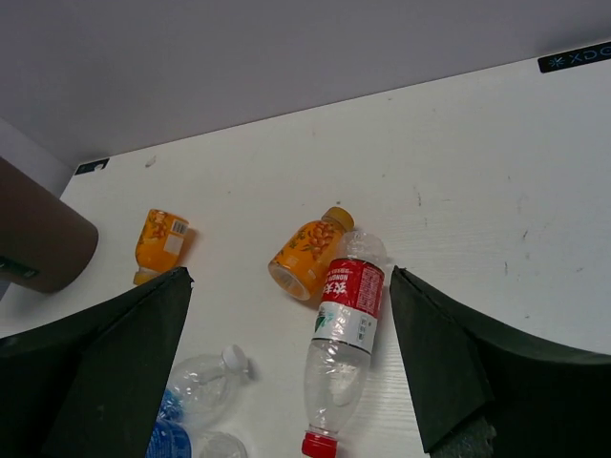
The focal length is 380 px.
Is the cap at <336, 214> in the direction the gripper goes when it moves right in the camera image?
yes
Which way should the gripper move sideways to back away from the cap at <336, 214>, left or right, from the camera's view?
left
